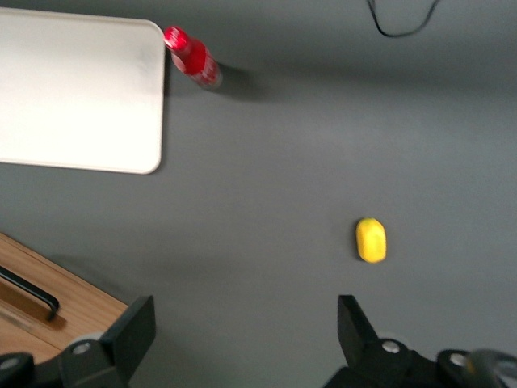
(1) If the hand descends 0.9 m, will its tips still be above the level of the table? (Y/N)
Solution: N
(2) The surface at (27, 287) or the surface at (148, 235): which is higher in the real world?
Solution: the surface at (27, 287)
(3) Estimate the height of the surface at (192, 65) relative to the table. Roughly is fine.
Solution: 0.13 m
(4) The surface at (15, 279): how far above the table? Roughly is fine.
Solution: 0.13 m
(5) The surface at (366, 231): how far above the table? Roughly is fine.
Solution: 0.04 m
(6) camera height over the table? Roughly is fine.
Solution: 0.58 m
